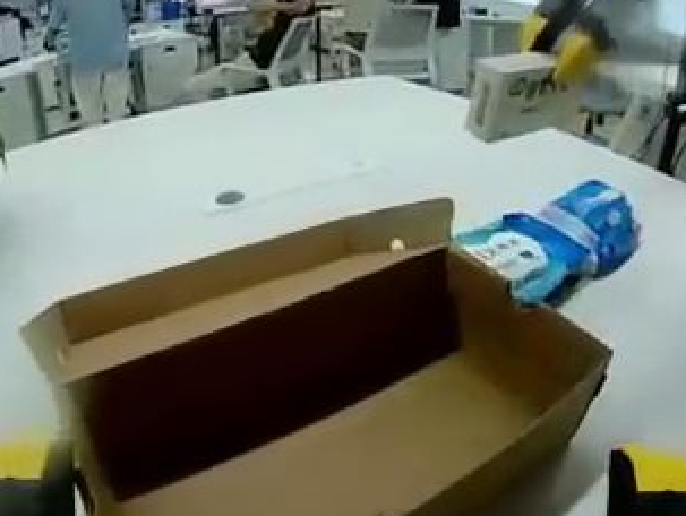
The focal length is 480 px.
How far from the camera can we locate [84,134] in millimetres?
934

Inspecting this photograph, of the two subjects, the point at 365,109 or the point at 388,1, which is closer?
the point at 365,109

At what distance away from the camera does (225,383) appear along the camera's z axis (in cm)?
29.1

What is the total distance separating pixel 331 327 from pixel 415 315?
7.4 centimetres

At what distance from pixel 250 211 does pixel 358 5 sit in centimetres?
263.3

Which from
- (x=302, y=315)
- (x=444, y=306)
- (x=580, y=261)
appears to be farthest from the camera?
(x=580, y=261)

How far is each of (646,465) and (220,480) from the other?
0.857ft

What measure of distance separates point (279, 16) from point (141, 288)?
2383 millimetres

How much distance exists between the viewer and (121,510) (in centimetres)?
25.1

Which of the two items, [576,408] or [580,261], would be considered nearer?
[576,408]

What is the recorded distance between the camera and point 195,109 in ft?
3.46

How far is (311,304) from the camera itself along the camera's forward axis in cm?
30.5

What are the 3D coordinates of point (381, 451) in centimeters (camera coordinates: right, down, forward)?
(2.5, 13.0, 30.0)

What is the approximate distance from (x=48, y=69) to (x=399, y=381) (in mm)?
3306

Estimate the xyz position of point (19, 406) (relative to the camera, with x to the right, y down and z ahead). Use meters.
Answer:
(-0.268, 0.127, 0.317)

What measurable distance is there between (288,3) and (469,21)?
7.730 feet

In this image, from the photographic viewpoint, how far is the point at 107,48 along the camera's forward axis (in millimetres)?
2330

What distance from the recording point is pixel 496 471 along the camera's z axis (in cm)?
21.6

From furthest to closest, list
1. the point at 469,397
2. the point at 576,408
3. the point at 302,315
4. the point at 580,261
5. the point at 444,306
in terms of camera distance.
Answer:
the point at 580,261 > the point at 444,306 > the point at 469,397 > the point at 302,315 > the point at 576,408

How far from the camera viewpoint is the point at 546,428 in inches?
9.07

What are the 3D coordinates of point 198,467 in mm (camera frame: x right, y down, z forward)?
(-96, 140, 286)

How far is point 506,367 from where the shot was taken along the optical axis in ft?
1.10
